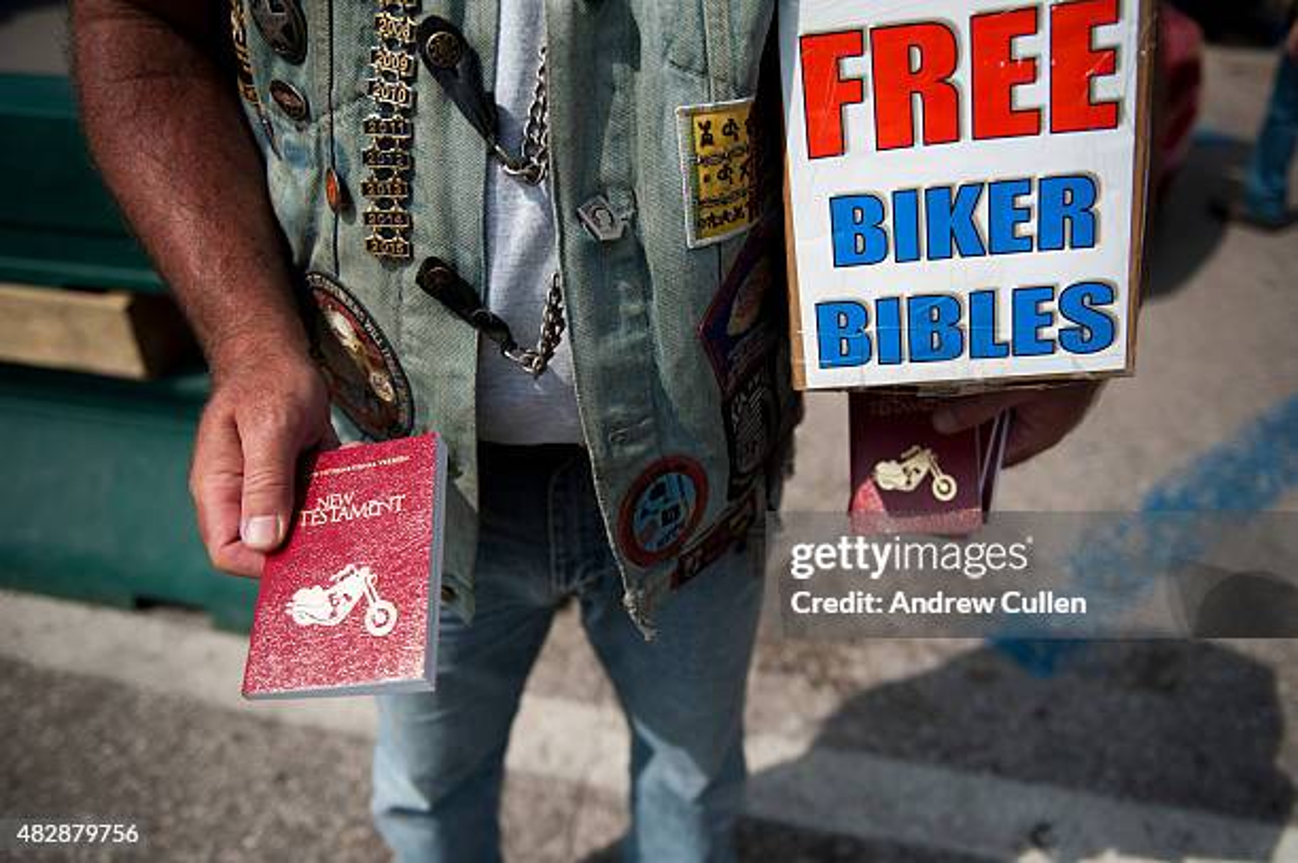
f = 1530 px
<question>Determine the physical width of the red new testament book seen at <355, 577>. I need it in inches. Answer in JSON.</question>
<answer>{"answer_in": 3.3}</answer>
<question>In the real world, how long is the red new testament book seen at <355, 577>? I need it in inches. Answer in JSON.</question>
<answer>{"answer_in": 5.5}</answer>
